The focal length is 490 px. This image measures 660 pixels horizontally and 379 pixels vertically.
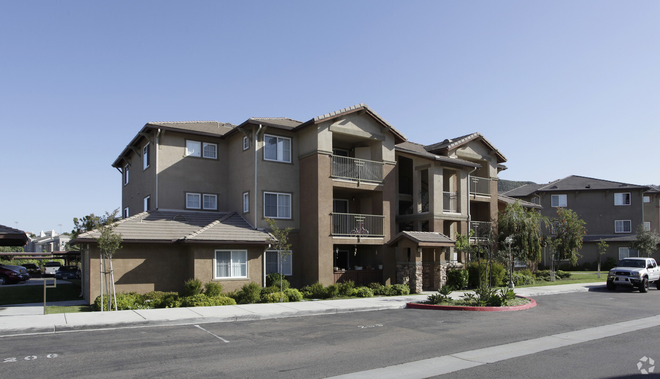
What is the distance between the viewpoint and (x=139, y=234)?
21.0 m

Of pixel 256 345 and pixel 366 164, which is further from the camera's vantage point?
pixel 366 164

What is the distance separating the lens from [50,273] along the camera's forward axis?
4209cm

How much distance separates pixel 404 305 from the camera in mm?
19781

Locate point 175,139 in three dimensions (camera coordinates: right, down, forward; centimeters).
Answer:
(-811, -262, 2569)

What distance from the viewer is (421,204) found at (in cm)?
2906

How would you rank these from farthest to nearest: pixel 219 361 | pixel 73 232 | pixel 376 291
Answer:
pixel 73 232 > pixel 376 291 > pixel 219 361

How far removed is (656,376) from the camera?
8.82 metres

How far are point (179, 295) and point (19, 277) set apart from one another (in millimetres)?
18979

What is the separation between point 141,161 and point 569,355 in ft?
80.9

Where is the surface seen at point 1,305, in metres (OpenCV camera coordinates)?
(-13.33, 4.69, 19.80)

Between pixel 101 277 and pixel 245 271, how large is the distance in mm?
6099

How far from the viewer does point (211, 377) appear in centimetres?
873

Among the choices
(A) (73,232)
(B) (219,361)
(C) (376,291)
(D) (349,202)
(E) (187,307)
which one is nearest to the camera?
(B) (219,361)

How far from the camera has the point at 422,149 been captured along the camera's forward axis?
32031mm

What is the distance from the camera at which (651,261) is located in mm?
29297

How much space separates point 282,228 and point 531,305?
480 inches

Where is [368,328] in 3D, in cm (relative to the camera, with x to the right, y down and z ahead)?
(112, 409, 1434)

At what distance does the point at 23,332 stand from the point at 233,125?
18.8 meters

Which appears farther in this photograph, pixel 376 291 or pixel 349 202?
pixel 349 202

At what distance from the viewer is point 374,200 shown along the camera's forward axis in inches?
1079

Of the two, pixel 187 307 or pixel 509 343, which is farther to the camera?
pixel 187 307

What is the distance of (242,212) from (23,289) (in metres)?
12.9
